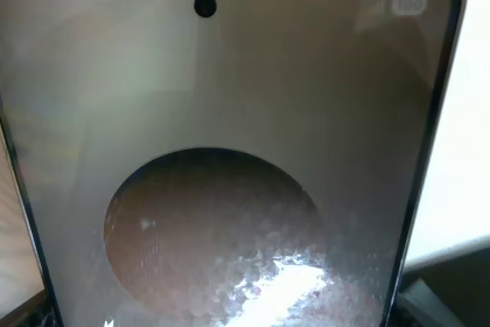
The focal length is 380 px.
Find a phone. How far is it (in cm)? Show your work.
Position in the image: (218, 98)
Edge pixels: (16, 178), (421, 178)
Size in the image = 421 - 16 = 405 px
Actual size ≈ 8.3 cm
Depth = focal length × actual size / size in the image = 380 × 8.3 / 405 = 7.8 cm
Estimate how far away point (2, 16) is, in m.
0.066
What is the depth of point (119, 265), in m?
0.087
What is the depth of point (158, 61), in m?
0.069
